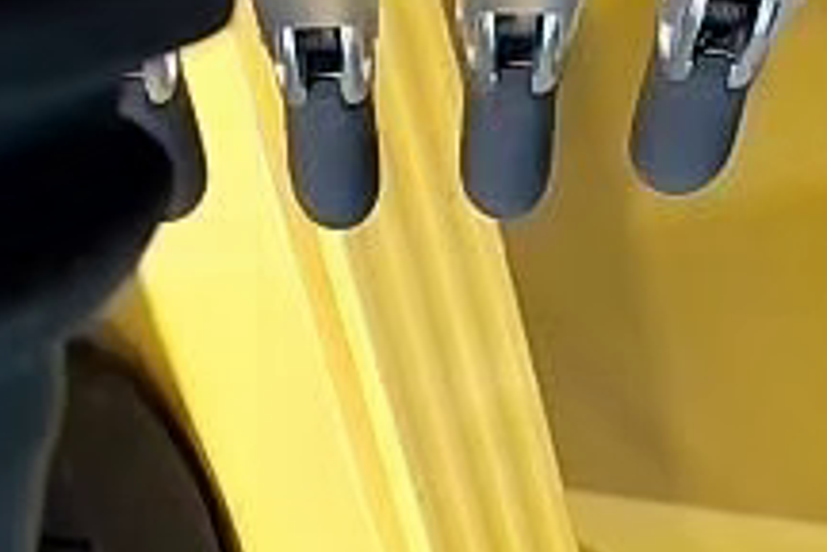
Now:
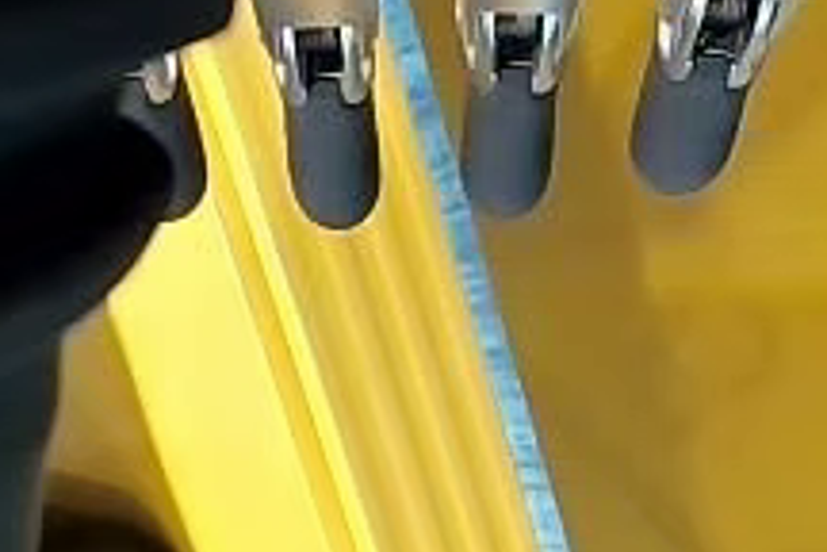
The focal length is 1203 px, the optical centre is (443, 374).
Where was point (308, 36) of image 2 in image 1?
on the gripper
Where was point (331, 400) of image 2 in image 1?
hidden
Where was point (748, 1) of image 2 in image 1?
on the gripper
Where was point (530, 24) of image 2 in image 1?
on the gripper
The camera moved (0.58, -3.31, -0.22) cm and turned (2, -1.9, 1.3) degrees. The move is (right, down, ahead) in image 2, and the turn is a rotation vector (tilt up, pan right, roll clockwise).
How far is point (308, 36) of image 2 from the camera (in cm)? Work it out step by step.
Same point in image 1: it moves with the camera, so can't triangulate
Estimated depth ≈ 14.9 cm
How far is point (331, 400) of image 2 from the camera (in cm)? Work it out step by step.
Same point in image 1: hidden, so can't triangulate
Estimated depth ≈ 22.8 cm
